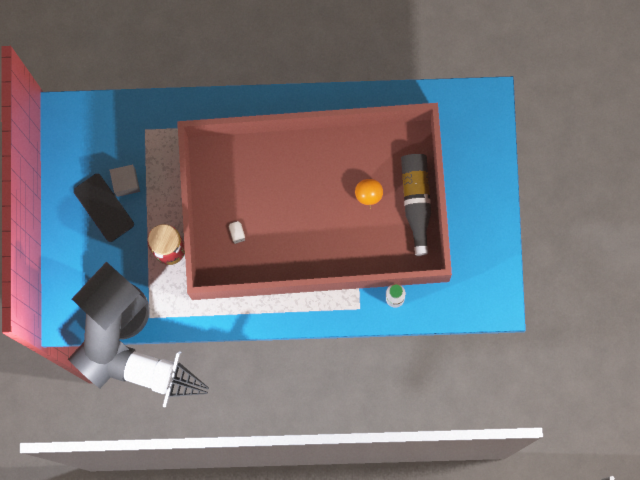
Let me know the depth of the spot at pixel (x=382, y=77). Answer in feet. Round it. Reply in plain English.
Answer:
I'd estimate 17 ft.
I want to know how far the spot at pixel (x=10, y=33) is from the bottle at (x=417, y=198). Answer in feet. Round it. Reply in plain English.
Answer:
Approximately 5 ft.
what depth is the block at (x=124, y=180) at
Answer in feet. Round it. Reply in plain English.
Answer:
The camera is 14 ft from the block at (x=124, y=180).
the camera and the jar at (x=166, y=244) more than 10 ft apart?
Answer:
yes
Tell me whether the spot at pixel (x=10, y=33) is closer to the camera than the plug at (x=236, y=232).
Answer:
no
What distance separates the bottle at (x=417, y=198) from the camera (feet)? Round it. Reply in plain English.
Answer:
I'd say 14 ft.
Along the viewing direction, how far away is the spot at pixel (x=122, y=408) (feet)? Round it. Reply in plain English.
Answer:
The depth is 17 ft.
